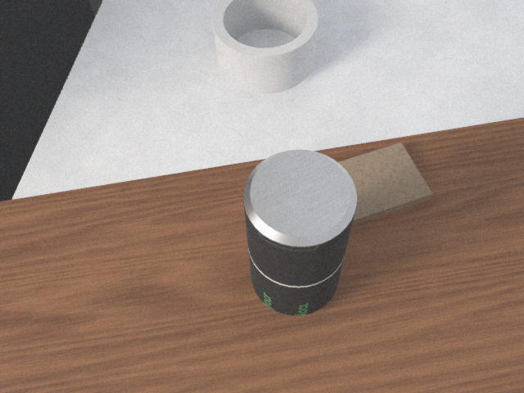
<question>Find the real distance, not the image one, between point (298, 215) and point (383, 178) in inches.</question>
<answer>6.6 inches</answer>
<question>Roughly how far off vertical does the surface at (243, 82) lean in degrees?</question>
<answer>0°</answer>
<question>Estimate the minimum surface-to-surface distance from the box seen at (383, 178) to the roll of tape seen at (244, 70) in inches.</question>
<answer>3.9 inches</answer>
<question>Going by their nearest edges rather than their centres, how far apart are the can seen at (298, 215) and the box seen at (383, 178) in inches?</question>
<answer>1.0 inches</answer>
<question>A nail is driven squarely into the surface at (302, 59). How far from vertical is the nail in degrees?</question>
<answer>90°</answer>
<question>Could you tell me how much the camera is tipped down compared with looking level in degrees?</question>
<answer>59°</answer>
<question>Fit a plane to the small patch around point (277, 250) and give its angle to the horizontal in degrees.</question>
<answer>90°</answer>
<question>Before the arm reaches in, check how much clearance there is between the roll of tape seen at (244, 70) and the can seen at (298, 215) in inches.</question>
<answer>6.0 inches</answer>
